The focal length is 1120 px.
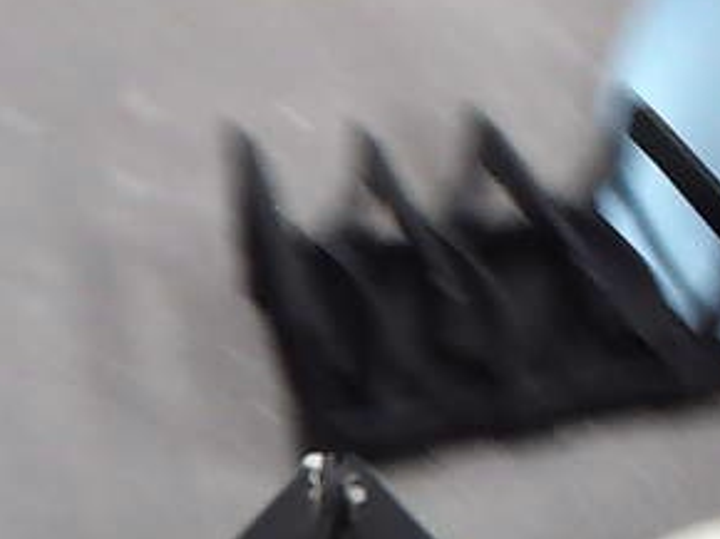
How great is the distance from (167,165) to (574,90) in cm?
23.5

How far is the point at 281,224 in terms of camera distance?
39.9cm

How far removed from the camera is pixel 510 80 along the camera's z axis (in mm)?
644

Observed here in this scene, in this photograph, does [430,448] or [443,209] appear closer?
[430,448]

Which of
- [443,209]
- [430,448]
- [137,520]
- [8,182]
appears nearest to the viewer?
[137,520]

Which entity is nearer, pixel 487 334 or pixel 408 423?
pixel 408 423

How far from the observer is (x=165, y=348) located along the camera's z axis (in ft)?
1.510

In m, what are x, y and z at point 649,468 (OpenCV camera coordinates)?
(0.107, 0.074, 0.423)

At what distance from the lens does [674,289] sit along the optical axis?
0.461 meters

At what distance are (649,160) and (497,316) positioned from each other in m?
0.100

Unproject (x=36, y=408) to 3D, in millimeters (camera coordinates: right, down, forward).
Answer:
(-125, 54, 432)

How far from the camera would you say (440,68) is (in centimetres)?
65.3

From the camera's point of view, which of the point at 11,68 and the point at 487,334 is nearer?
the point at 487,334

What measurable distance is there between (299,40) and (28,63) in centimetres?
15.7

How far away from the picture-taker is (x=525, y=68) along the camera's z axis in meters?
0.657

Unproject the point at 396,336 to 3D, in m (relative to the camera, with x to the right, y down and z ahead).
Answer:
(0.014, 0.026, 0.439)

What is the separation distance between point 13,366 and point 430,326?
16.7 centimetres

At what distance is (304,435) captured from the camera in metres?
0.406

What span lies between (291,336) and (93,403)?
0.363 ft

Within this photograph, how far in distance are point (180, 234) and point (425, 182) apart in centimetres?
12.7

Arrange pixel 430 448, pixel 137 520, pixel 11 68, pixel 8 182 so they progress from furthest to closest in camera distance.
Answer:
pixel 11 68 > pixel 8 182 > pixel 430 448 > pixel 137 520

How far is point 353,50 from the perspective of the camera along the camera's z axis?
665mm

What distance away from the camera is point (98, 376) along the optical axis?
17.59 inches
